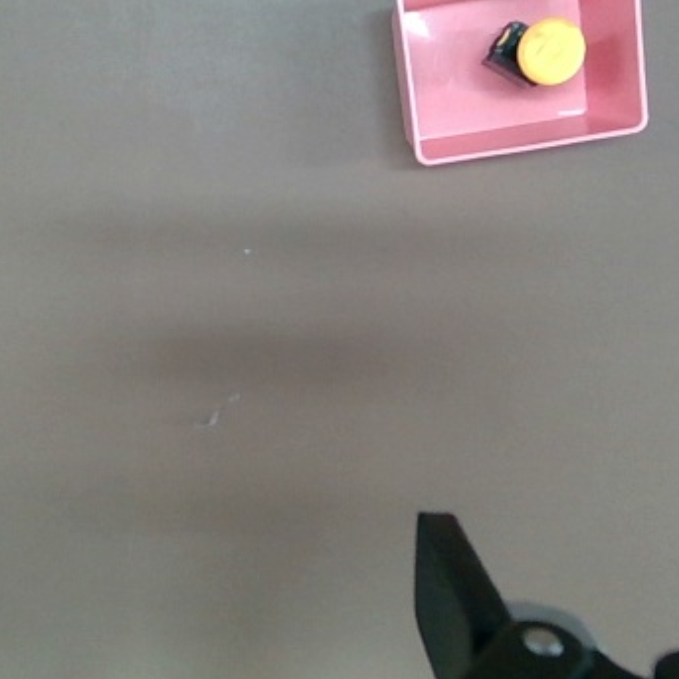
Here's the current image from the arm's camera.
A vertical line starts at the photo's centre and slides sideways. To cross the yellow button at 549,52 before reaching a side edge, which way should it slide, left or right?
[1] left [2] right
2
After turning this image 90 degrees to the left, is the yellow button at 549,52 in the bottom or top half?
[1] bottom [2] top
2
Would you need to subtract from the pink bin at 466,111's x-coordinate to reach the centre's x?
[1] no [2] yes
2
